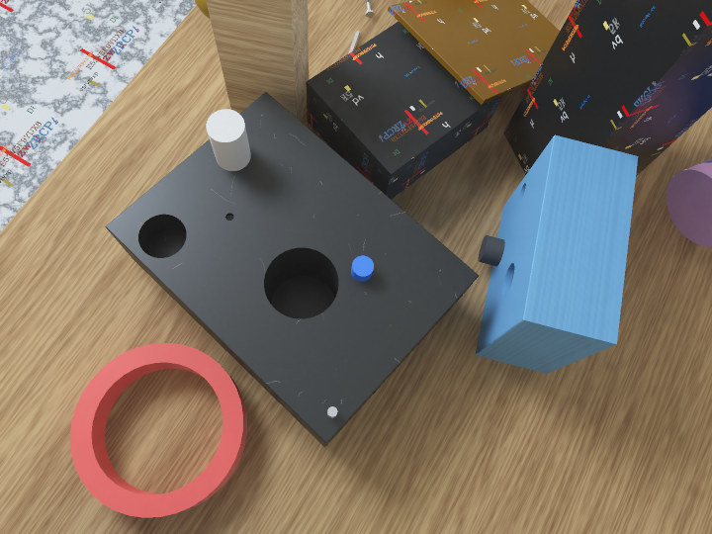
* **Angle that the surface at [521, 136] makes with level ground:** 90°
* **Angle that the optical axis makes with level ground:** 71°
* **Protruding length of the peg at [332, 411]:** 0.009 metres
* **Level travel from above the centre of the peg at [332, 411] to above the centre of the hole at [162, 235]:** 0.144 metres
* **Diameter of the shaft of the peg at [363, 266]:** 0.013 metres
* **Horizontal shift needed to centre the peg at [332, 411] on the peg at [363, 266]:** 0.084 metres
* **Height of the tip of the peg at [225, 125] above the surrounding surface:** 0.035 metres
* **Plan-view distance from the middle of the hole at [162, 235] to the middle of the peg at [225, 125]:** 0.067 metres
